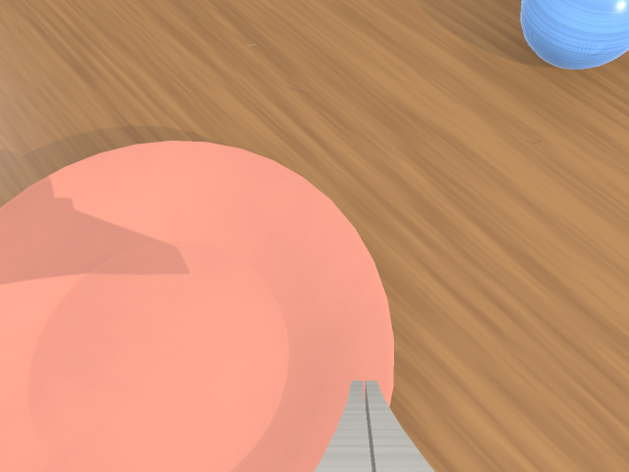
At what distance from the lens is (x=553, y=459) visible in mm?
195

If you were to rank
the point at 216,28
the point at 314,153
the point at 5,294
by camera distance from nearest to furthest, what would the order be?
the point at 5,294
the point at 314,153
the point at 216,28

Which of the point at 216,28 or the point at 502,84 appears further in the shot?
the point at 216,28

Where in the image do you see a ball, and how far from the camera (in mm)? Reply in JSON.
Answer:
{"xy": [576, 30], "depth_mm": 238}

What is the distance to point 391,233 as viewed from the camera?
23.9 centimetres

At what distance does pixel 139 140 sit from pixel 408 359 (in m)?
0.170

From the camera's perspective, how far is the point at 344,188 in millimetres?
251

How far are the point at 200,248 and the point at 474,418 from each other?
0.133m

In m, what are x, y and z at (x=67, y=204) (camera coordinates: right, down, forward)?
(-0.109, -0.014, 0.234)

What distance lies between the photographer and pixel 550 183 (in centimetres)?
24.7

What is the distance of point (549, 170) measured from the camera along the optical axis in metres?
0.250

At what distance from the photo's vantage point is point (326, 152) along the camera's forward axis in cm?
26.1

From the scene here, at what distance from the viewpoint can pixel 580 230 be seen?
0.235 meters

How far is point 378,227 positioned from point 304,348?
2.59 inches

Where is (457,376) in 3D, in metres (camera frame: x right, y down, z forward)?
(0.056, 0.055, 0.210)

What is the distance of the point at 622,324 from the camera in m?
0.216

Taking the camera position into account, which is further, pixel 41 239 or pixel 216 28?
pixel 216 28

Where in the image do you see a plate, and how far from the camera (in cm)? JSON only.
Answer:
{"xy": [182, 316], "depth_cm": 22.3}

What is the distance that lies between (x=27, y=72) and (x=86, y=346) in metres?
0.169
